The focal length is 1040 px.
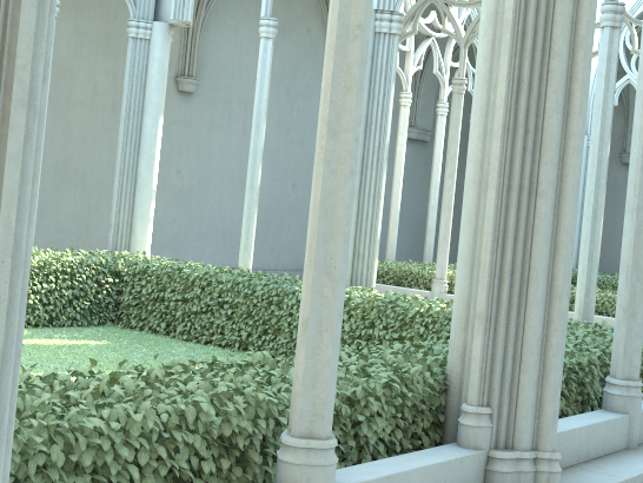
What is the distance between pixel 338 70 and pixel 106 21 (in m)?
15.6

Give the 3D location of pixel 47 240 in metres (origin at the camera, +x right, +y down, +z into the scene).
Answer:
(-4.78, -0.02, 18.54)

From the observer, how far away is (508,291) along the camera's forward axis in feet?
17.7

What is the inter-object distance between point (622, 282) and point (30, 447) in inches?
176

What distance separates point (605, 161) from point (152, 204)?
21.6 feet

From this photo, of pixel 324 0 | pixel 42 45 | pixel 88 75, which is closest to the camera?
pixel 42 45

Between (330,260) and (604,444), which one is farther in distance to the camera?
(604,444)

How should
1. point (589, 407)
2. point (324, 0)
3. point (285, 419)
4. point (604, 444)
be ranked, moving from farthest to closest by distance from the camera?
point (324, 0)
point (589, 407)
point (604, 444)
point (285, 419)

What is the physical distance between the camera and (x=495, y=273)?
5388 millimetres

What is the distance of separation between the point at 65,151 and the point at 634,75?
12870 millimetres

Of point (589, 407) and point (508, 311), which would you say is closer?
point (508, 311)

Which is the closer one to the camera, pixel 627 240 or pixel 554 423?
pixel 554 423

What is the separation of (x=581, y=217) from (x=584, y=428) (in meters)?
18.5

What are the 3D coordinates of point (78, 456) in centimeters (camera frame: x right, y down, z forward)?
(-88, 78, 388)

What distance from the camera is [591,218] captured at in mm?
10193

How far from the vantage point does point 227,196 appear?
71.8ft

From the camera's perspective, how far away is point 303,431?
4.31 m

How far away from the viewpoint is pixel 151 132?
46.8 feet

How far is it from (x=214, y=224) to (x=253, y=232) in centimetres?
866

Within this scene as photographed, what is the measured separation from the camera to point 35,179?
3.16m

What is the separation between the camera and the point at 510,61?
5.35 m

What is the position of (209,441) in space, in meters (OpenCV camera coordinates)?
(-0.47, 0.84, 4.45)

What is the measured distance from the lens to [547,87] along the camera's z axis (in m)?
5.40
